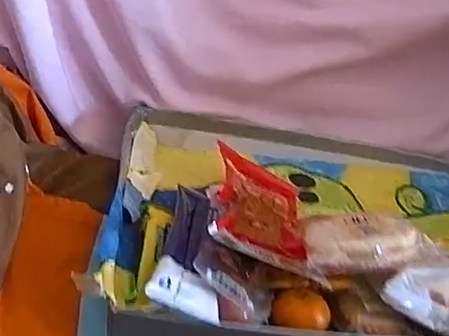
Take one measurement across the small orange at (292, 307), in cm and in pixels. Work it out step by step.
Real size ≈ 3.7 cm
Opposite edges: (272, 307), (330, 307)
Size in the image = 330 − 272 = 58 px
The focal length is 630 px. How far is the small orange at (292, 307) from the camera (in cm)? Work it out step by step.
Depth = focal length × real size ÷ size in the image = 630 × 3.7 ÷ 58 = 40.2 cm
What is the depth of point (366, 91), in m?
0.573
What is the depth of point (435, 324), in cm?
36.6
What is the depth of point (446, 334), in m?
0.370
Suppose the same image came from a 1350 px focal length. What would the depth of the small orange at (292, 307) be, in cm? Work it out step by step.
Depth = focal length × real size ÷ size in the image = 1350 × 3.7 ÷ 58 = 86.1 cm
